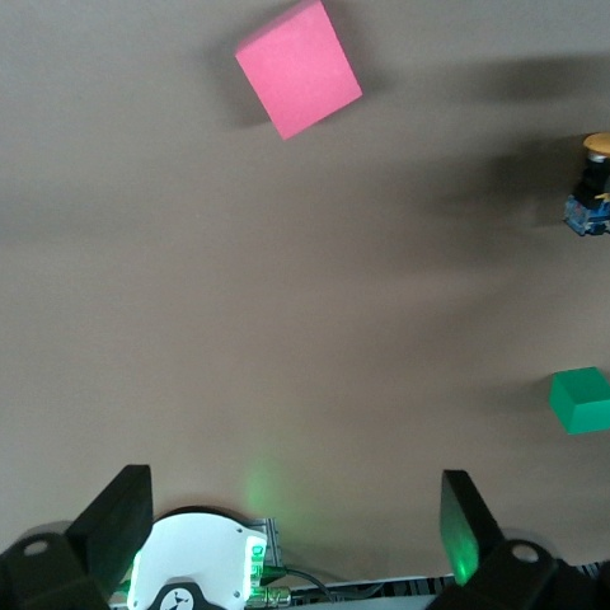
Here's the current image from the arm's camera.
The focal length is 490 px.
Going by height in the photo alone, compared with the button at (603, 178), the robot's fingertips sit lower.
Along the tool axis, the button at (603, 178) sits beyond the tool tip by 240 mm.
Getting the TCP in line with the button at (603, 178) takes 229 mm to the right and 147 mm up.
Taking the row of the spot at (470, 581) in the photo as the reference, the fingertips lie above it.
